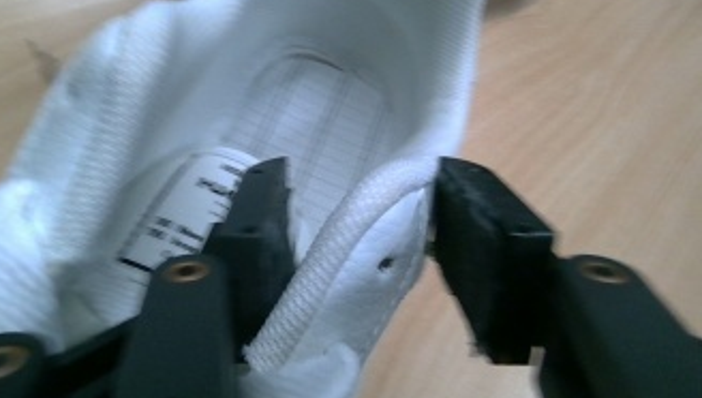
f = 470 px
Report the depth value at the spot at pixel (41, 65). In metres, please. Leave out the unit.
0.161
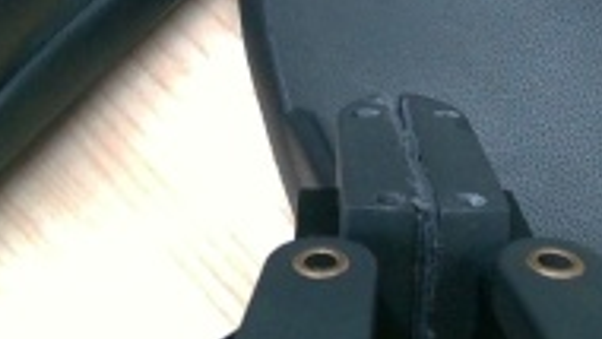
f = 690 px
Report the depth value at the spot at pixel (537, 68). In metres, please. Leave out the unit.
0.141
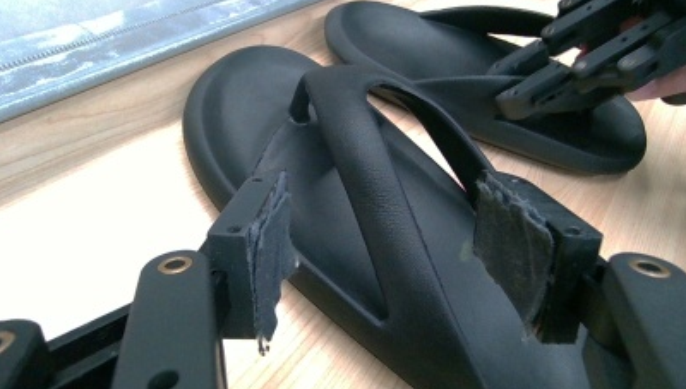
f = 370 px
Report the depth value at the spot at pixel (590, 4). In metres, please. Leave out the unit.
0.221
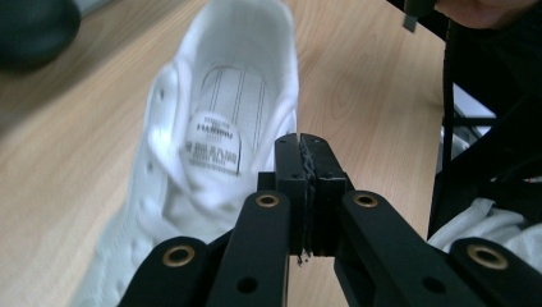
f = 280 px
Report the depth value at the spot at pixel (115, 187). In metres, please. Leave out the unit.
0.186
